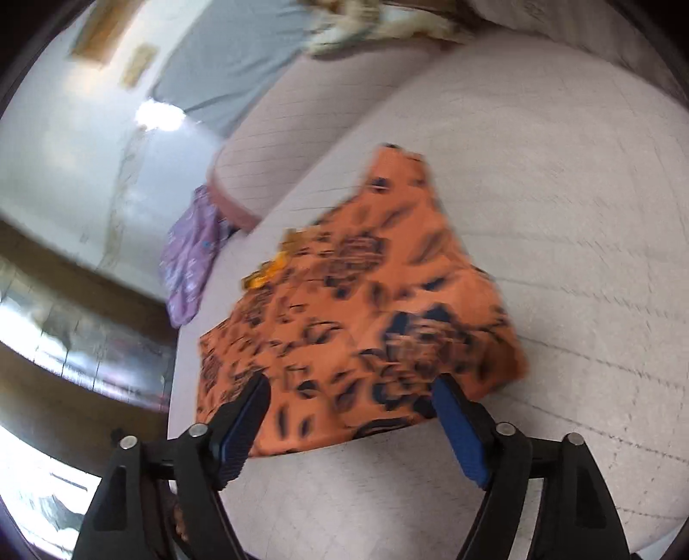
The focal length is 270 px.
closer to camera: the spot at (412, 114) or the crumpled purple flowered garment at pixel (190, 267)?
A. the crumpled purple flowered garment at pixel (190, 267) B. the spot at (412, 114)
B
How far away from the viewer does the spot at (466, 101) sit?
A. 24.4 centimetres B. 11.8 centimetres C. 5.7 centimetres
A
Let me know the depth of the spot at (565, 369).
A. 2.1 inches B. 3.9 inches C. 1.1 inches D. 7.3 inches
B
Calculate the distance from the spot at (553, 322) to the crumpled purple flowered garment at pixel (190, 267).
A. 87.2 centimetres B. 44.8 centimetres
A
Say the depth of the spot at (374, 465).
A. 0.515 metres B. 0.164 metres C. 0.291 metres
B
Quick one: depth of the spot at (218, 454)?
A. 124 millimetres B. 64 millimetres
B
